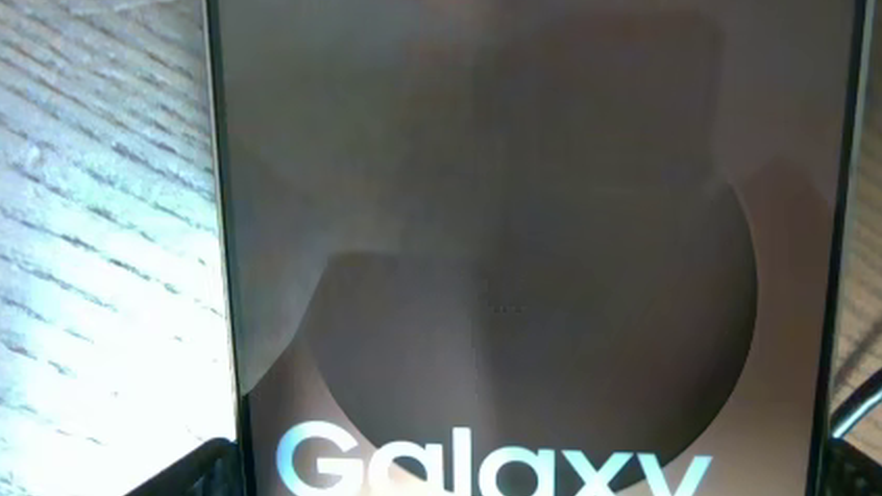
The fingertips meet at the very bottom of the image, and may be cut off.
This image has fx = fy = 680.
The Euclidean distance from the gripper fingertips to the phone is 5.9 cm.
